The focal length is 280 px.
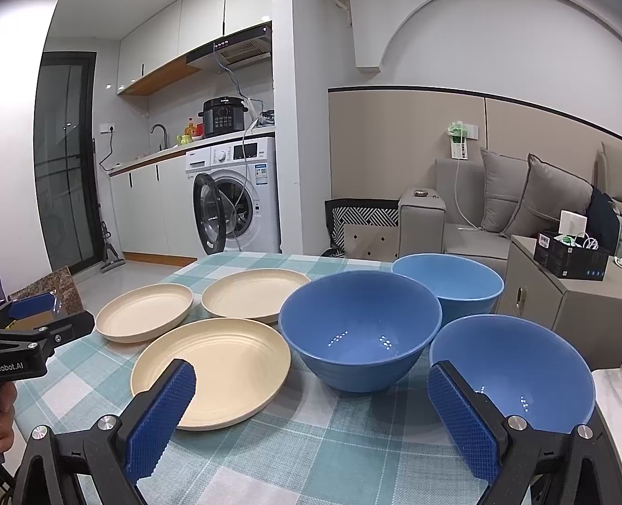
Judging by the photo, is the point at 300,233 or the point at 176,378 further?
the point at 300,233

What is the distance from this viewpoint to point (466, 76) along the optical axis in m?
1.362

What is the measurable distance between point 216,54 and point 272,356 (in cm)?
215.7

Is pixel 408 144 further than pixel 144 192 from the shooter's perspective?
No

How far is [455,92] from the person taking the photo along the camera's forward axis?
1.416 m

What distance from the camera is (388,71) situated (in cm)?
156.6

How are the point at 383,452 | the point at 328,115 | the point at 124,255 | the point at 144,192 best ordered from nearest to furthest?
the point at 383,452, the point at 328,115, the point at 144,192, the point at 124,255

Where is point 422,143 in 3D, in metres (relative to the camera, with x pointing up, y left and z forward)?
(0.717, -0.706, 1.606)

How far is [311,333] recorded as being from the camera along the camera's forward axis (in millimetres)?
316

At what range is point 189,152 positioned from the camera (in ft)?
5.183

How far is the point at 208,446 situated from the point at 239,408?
5.5 centimetres

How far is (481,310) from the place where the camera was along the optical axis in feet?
0.961

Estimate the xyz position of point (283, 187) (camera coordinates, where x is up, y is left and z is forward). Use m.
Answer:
(0.349, 0.147, 1.475)

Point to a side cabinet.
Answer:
(569,297)

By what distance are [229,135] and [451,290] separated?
151.2 centimetres

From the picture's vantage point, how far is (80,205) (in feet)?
6.119

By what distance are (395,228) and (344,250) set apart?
0.403 metres

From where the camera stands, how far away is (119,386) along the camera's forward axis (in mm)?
272
